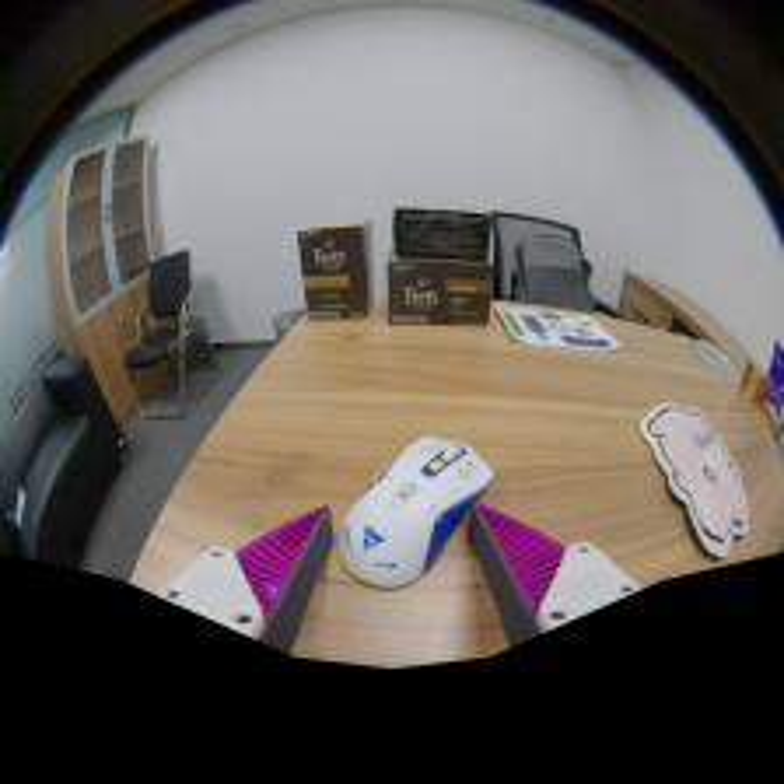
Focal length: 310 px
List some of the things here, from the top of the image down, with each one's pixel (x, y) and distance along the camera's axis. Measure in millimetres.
- brown cardboard box: [334, 257]; 439 mm
- black chair: [540, 260]; 1016 mm
- brown cardboard box: [421, 292]; 447 mm
- black chair: [169, 292]; 1538 mm
- white sticker sheet: [533, 327]; 478 mm
- white computer mouse: [393, 533]; 173 mm

